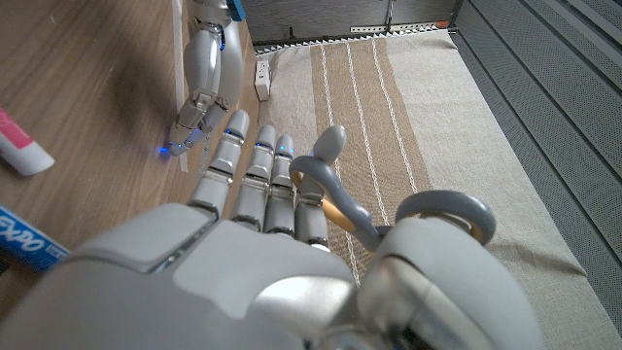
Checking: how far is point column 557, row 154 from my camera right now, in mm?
The camera is 1149 mm from point column 557, row 154.
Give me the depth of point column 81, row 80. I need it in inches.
About 8.1 in from the camera.
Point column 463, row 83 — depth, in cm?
Roughly 80.6 cm from the viewpoint.
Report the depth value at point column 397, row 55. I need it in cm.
About 89.7 cm from the camera.
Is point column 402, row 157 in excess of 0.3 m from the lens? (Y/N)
Y.
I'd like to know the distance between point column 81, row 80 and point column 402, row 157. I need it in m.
Best guess: 0.688 m.
